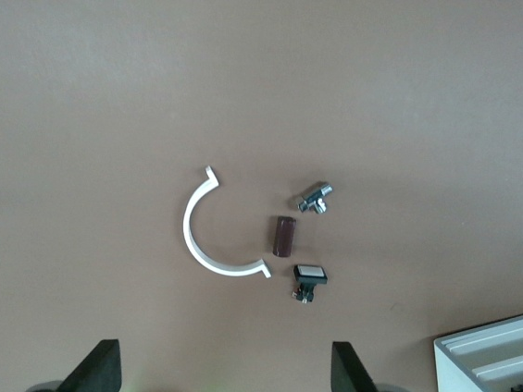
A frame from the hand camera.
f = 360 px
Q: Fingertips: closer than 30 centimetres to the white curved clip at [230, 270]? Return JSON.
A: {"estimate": false}
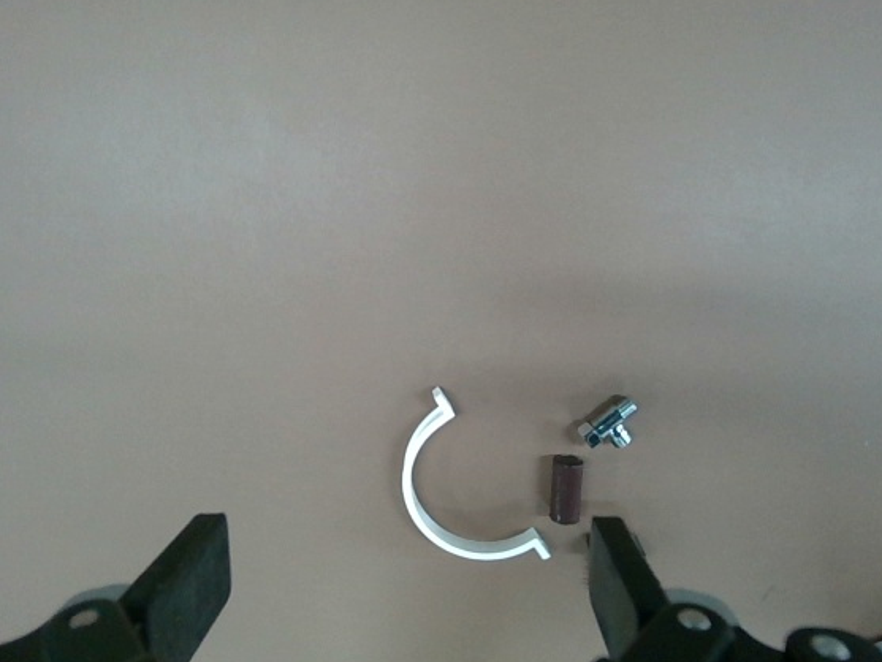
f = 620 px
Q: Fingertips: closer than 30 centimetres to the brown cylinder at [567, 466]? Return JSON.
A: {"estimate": false}
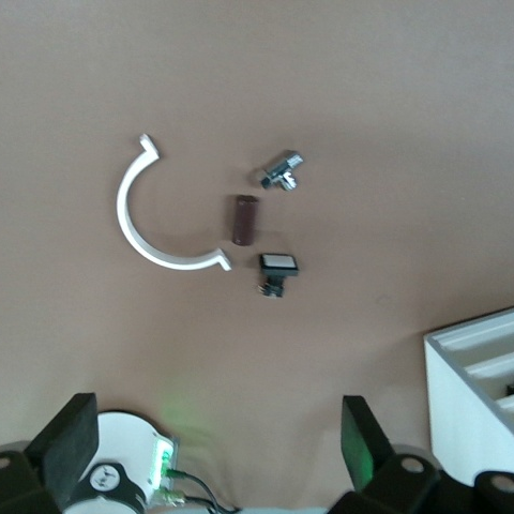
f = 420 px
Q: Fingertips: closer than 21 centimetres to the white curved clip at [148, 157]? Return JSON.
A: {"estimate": false}
